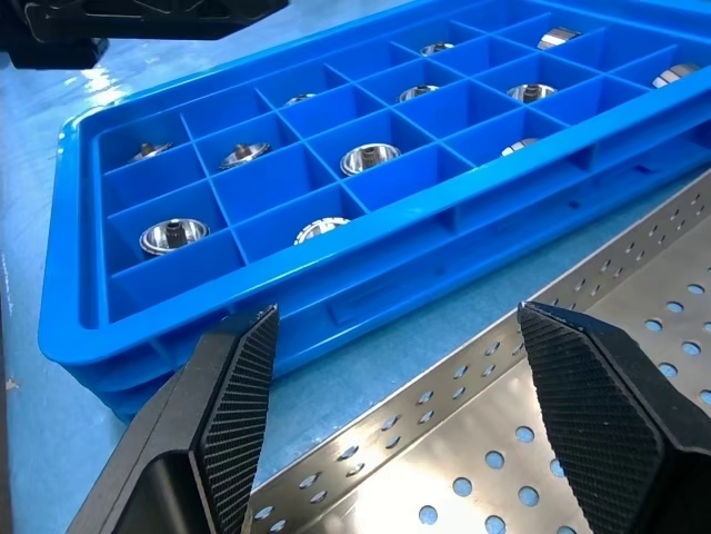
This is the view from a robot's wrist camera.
farther from viewpoint pixel (193, 107) vs pixel (321, 518) = Pixel (193, 107)
pixel (707, 128) z distance from camera = 218 mm
pixel (206, 272) depth (from camera) = 199 mm
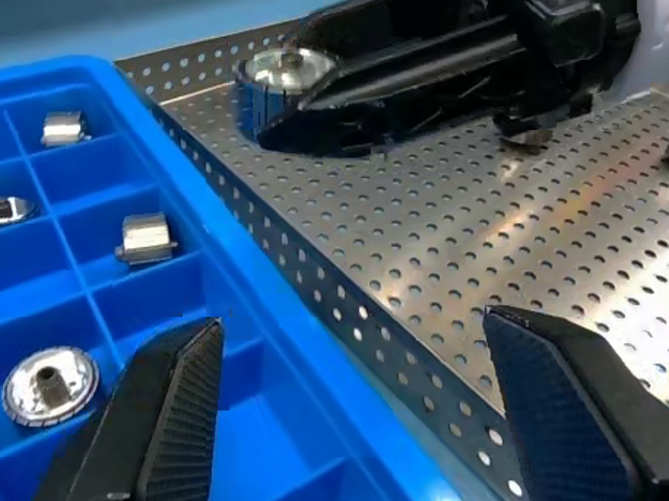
farther from viewpoint pixel (495, 452) vs pixel (567, 12) = Pixel (495, 452)
pixel (660, 471) z distance from camera = 62 mm
pixel (367, 265) depth (from camera) = 305 mm
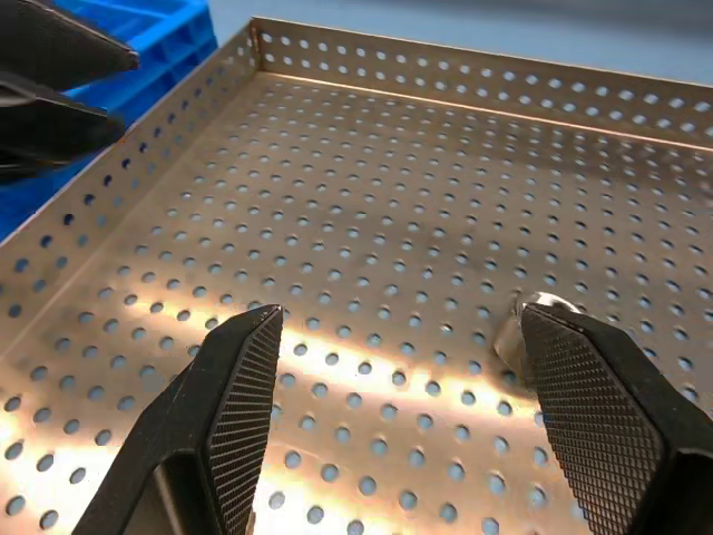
farther from viewpoint pixel (338, 263) vs pixel (479, 437) = Pixel (338, 263)
pixel (318, 416) z distance from camera = 192 mm
pixel (75, 260) depth (from camera) = 239 mm
